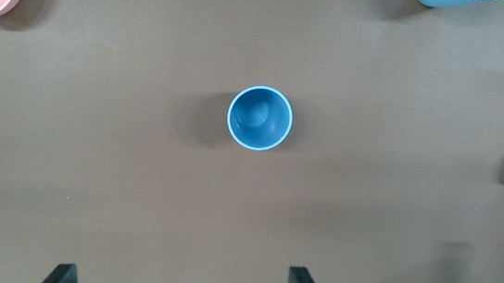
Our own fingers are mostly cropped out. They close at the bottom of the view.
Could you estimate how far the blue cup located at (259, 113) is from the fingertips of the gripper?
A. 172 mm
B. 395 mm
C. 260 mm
B
